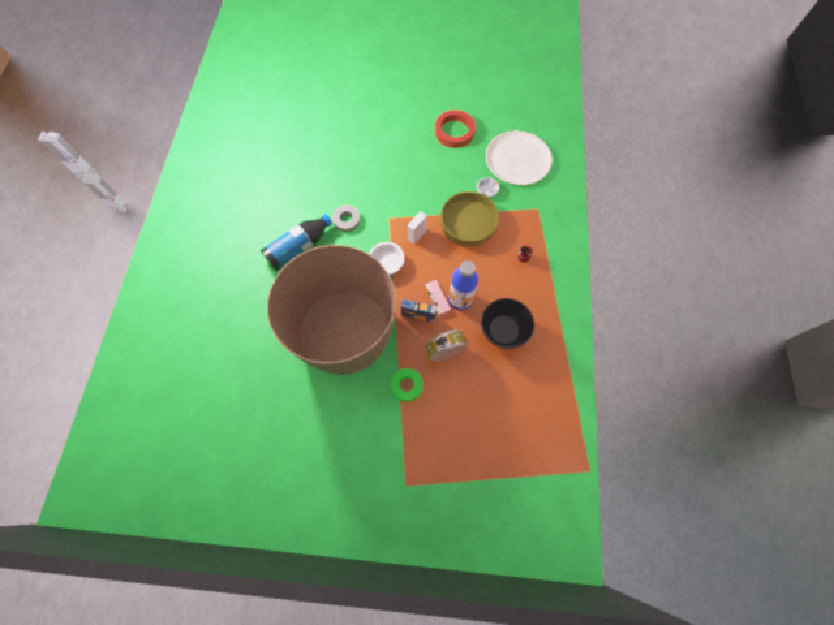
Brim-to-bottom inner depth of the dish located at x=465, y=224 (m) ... 0.027 meters
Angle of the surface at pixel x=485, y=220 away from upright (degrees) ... 89 degrees
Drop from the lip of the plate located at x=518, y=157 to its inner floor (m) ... 0.011 meters
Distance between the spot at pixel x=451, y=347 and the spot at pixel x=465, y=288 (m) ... 0.123 meters
